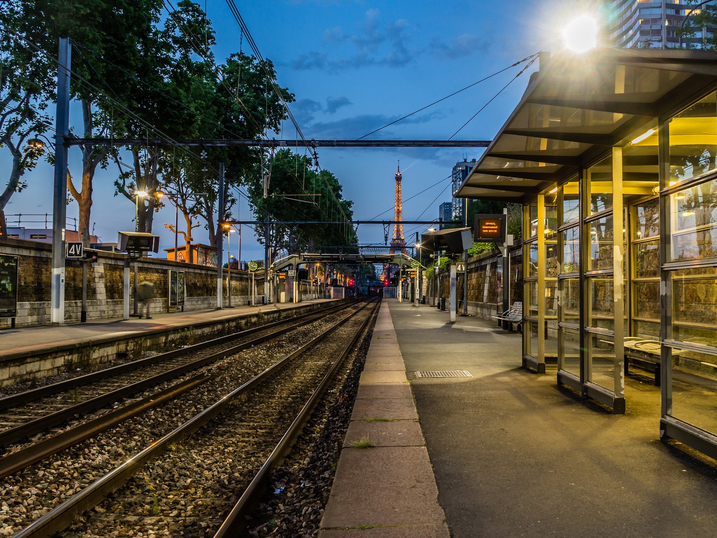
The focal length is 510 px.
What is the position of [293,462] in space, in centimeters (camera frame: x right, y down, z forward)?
(-63, 189, 499)

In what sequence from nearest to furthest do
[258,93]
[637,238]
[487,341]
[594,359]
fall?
[594,359], [637,238], [487,341], [258,93]

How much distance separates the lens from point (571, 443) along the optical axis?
4.47 meters

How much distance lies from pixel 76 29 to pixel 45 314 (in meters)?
10.9

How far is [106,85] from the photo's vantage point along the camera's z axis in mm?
22818

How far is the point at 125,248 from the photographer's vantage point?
19.0m

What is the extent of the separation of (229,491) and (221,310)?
87.2 ft

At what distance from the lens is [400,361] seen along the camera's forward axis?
9585 millimetres

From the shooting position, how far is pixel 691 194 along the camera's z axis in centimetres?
430

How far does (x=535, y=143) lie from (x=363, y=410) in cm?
371

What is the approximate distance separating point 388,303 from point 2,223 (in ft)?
164

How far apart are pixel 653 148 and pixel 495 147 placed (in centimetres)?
181

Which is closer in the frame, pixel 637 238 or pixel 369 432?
pixel 369 432

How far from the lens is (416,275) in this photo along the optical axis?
183 ft

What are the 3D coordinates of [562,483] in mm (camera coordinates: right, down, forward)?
(1414, 1488, 3546)

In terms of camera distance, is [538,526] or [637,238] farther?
[637,238]

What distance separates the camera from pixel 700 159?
14.0 ft

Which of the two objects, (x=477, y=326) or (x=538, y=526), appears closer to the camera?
(x=538, y=526)

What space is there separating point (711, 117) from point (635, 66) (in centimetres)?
86

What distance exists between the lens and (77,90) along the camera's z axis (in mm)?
21757

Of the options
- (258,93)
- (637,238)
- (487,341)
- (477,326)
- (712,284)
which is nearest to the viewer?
(712,284)

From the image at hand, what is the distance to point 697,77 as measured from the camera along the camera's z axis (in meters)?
4.00

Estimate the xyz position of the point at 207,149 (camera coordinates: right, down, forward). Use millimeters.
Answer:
(-9315, -7373, 31518)
